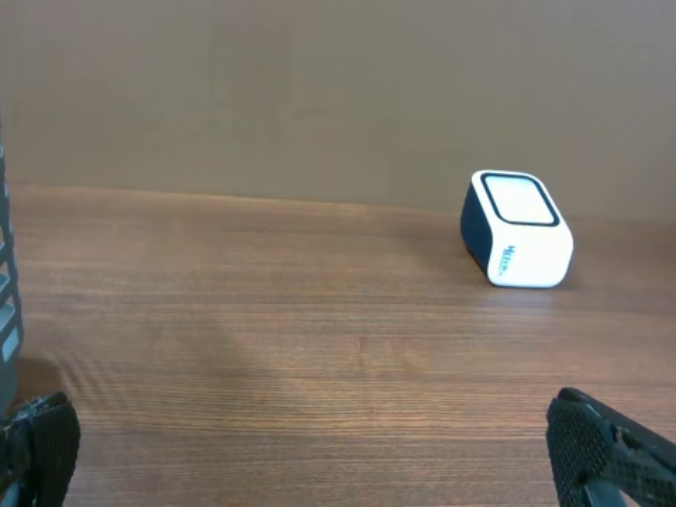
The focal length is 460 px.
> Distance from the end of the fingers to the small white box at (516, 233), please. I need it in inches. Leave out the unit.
16.7
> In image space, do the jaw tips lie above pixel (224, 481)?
yes
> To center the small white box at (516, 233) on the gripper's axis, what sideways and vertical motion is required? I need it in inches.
right 8.0 and down 4.4
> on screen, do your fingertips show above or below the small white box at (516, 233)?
below
